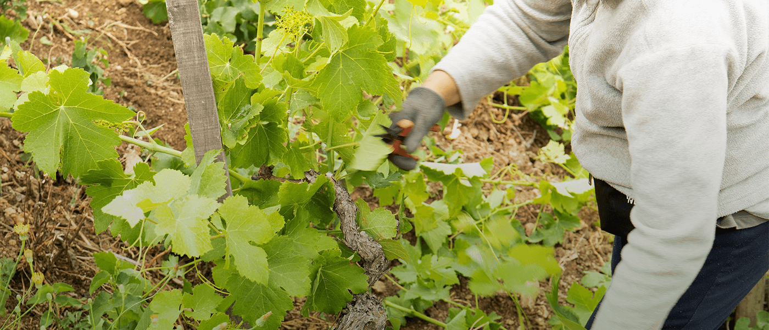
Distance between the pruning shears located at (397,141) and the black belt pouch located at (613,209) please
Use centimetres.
38.5 cm
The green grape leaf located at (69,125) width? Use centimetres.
15.0 cm
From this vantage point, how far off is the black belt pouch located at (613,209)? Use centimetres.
95.7 cm
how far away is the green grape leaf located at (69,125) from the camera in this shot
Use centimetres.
82.0 cm
